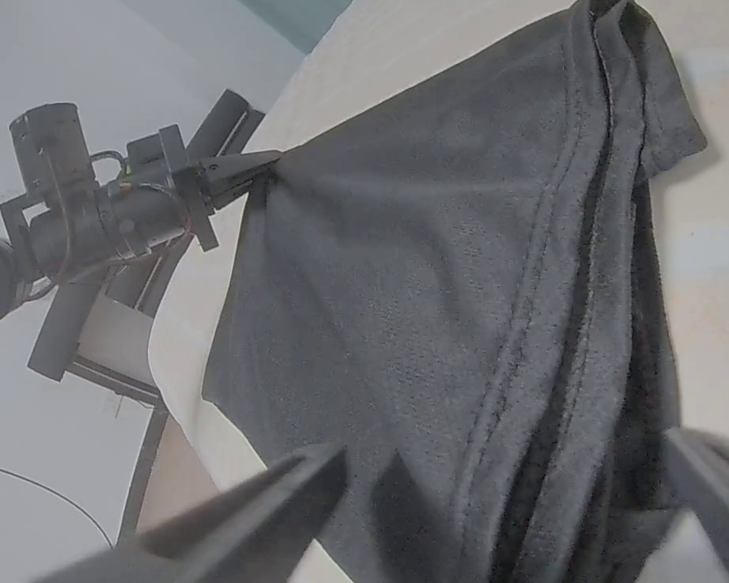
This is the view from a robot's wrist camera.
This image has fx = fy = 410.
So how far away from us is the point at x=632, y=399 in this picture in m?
0.087 m
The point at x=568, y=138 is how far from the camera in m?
0.128 m
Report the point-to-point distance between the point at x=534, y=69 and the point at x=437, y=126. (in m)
0.061 m
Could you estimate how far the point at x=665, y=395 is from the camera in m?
0.079 m
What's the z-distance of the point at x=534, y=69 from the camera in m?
0.158 m
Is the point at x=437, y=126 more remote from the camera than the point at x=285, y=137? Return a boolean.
False
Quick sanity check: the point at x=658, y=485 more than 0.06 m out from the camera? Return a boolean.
True
